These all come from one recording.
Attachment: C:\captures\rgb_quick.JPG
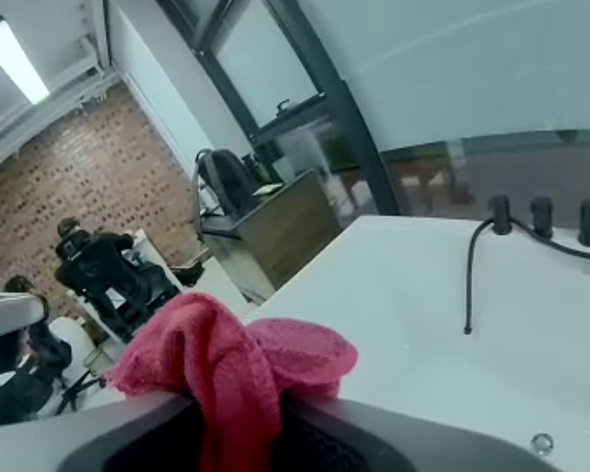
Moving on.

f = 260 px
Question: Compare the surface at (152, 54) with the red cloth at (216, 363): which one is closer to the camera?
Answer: the red cloth at (216, 363)

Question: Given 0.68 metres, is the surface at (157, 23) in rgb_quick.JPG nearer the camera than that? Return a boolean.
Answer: false

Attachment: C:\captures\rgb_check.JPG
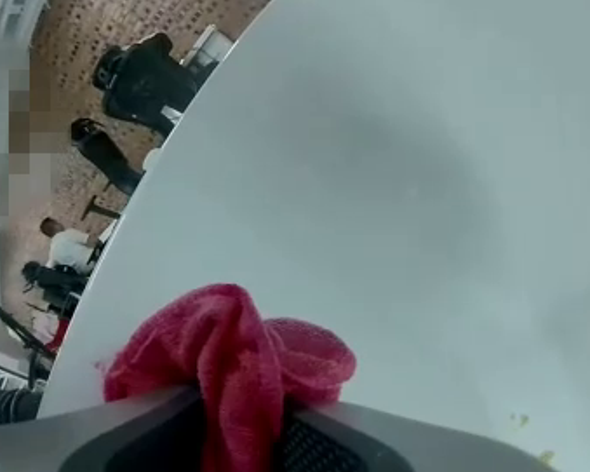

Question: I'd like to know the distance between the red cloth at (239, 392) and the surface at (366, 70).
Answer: roughly 0.26 metres

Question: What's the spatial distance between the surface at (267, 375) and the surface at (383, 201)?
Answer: roughly 0.20 metres

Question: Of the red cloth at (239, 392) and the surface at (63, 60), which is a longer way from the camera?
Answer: the surface at (63, 60)

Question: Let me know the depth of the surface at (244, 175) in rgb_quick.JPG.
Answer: roughly 1.21 metres

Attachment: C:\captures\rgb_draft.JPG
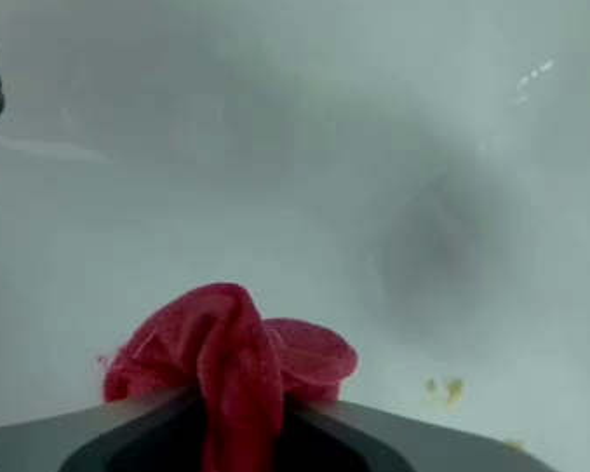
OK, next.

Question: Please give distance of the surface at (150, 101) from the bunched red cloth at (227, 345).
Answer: roughly 0.17 metres

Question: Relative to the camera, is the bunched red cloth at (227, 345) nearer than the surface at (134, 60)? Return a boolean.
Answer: true

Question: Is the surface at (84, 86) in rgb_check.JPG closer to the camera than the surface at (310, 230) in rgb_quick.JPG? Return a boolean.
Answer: false

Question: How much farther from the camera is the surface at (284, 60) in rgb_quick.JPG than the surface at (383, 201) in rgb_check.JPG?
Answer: 0.97 metres

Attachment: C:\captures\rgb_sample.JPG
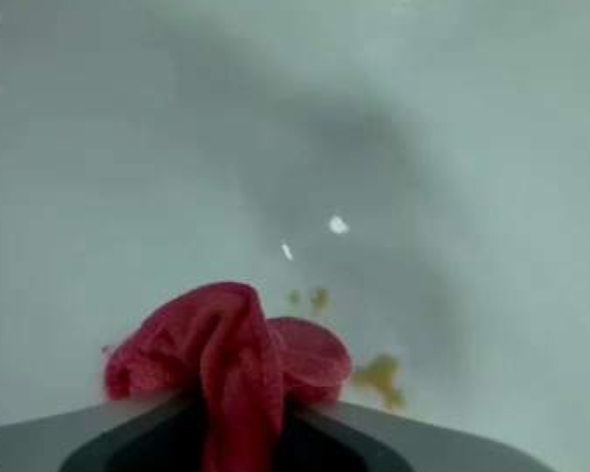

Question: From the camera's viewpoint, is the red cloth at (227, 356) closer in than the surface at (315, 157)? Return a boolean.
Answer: true

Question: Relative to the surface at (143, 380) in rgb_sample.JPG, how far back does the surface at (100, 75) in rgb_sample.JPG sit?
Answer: roughly 0.04 metres

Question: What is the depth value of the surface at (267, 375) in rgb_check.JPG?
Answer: roughly 0.08 metres

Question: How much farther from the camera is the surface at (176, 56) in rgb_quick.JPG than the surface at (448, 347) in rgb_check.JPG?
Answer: 1.27 metres

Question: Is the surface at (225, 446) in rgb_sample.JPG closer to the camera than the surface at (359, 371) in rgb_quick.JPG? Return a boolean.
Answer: true

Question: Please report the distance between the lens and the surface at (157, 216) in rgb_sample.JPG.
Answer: roughly 0.15 metres

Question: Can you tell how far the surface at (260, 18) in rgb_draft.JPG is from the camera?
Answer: roughly 0.17 metres

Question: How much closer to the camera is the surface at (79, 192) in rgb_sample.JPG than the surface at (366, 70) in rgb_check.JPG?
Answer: 0.09 metres

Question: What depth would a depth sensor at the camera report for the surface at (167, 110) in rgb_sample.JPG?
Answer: roughly 0.15 metres

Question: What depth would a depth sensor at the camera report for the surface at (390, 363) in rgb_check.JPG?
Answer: roughly 0.24 metres

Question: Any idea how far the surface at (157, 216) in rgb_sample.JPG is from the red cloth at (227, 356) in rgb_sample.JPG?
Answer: roughly 0.10 metres

